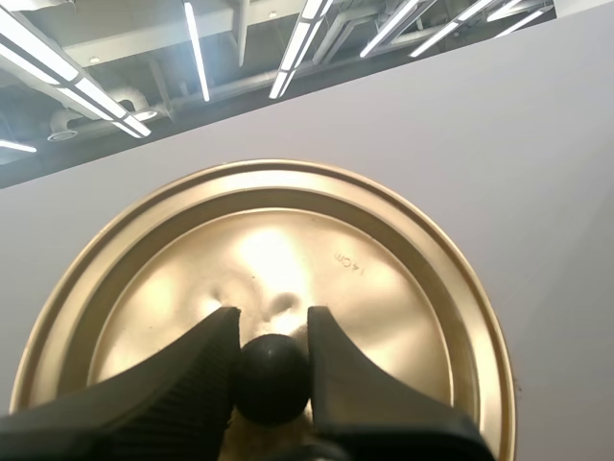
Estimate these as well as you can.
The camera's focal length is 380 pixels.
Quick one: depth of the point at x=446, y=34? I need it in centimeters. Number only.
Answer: 411
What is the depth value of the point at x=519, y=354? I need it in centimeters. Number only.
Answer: 54
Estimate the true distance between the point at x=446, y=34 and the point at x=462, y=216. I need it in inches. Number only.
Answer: 173
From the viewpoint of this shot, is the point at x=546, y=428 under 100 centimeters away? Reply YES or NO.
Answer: YES
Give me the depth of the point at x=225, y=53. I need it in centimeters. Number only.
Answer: 363
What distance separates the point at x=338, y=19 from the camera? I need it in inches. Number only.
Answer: 135
